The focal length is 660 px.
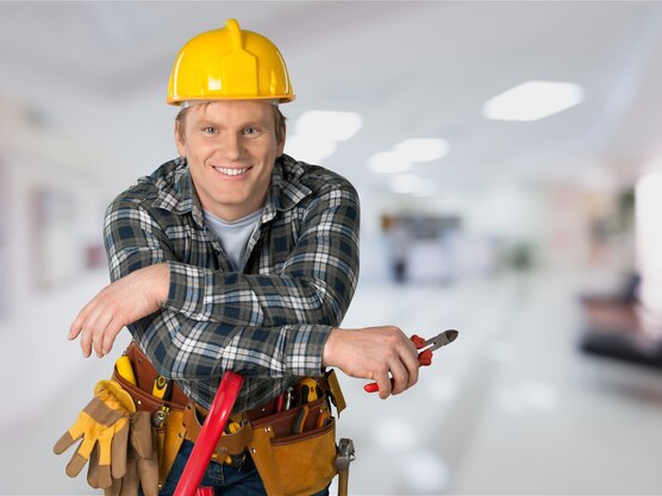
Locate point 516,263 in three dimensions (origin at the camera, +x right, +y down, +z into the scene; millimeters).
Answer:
(5516, 461, 19695)

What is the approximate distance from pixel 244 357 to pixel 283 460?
1.38 ft

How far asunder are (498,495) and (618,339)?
230 centimetres

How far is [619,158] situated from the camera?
33.7 ft

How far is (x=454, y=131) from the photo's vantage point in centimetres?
898

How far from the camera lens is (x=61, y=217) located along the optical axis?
4.51m

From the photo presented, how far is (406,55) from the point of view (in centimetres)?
440

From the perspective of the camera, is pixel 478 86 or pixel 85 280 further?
pixel 478 86

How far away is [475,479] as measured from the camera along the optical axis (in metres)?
3.66

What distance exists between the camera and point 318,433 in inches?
56.2

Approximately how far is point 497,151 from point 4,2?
378 inches

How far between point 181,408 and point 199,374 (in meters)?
0.37

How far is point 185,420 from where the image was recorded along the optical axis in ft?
4.49

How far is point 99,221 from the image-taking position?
491 cm

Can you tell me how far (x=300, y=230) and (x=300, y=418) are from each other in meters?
0.41

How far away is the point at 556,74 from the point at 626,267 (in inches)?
318

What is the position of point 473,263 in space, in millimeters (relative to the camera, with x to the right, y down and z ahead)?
(3729, 406, 17333)

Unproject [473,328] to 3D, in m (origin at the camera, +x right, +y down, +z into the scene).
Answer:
(1.91, 1.09, 8.89)

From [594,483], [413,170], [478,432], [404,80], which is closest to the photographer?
[594,483]

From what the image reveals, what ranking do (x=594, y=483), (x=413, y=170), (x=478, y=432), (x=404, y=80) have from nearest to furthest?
(x=594, y=483) → (x=478, y=432) → (x=404, y=80) → (x=413, y=170)

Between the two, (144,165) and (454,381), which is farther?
(454,381)

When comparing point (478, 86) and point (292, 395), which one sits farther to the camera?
point (478, 86)

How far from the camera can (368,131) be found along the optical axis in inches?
313
